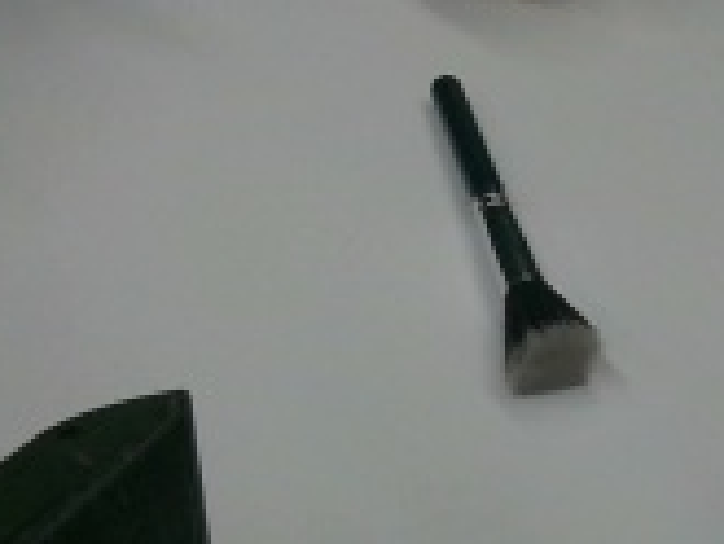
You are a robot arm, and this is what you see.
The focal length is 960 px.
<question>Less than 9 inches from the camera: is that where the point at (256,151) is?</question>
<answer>No.</answer>
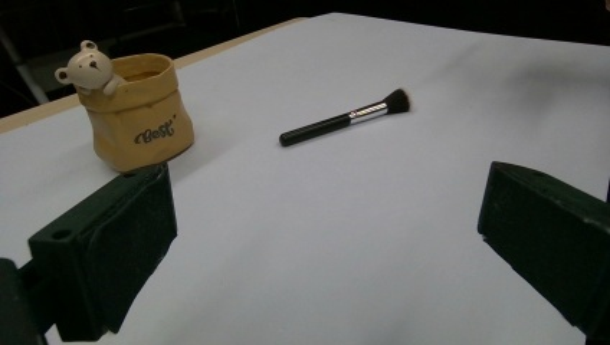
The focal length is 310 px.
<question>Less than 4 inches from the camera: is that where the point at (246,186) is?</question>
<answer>No.</answer>
